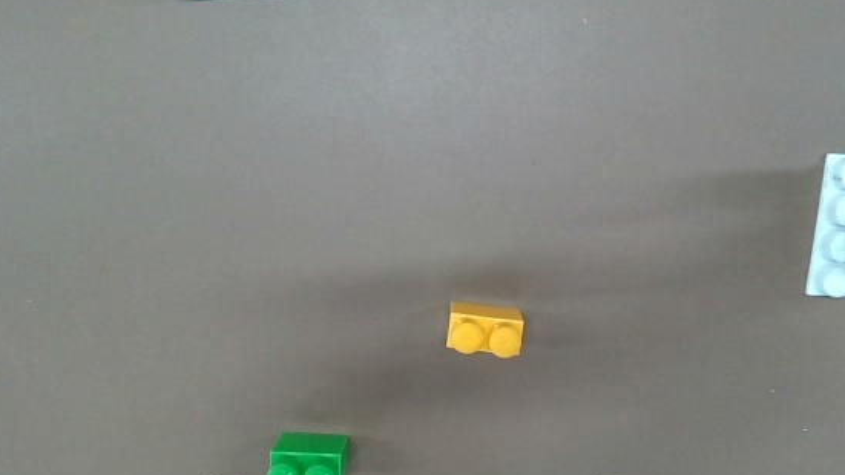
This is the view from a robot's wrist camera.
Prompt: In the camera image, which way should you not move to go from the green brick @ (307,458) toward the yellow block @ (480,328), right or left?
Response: left

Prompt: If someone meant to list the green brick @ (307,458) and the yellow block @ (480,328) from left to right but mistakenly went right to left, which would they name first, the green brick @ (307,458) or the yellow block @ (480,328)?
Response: the yellow block

